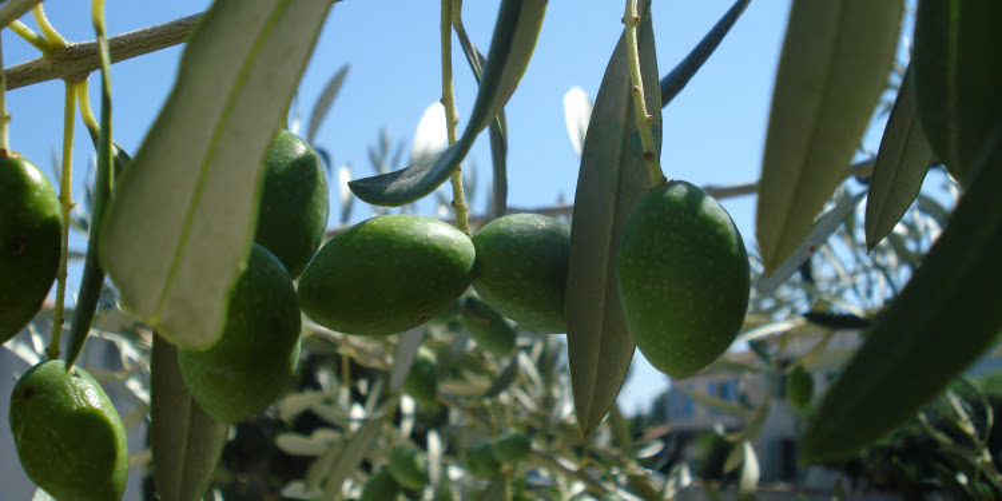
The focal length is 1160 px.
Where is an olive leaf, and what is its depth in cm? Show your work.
Position in the image: (98, 211)
Edge pixels: (68, 366), (103, 16)
Apparent span = √((103 - 68)² + (366 - 16)²) = 352 px
Real span ≈ 3.7 cm
Depth = focal length × real span / apparent span = 1160 × 3.7 / 352 = 12.2 cm
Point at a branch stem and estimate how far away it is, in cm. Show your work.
Position in the image: (64, 215)
Edge pixels: (56, 357), (70, 82)
Apparent span = √((70 - 56)² + (357 - 82)²) = 275 px
Real span ≈ 3.5 cm
Depth = focal length × real span / apparent span = 1160 × 3.5 / 275 = 14.8 cm
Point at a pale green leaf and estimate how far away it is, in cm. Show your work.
Position in the image: (897, 167)
Edge pixels: (871, 249), (910, 72)
Apparent span = √((910 - 871)² + (249 - 72)²) = 181 px
Real span ≈ 2.4 cm
Depth = focal length × real span / apparent span = 1160 × 2.4 / 181 = 15.4 cm
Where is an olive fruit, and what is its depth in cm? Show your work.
Position in the image: (682, 278)
Edge pixels: (676, 181), (688, 374)
Apparent span = √((688 - 676)² + (374 - 181)²) = 193 px
Real span ≈ 2.3 cm
Depth = focal length × real span / apparent span = 1160 × 2.3 / 193 = 13.8 cm
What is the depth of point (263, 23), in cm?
10.6
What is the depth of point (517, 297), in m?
0.165
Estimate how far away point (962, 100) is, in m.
0.103
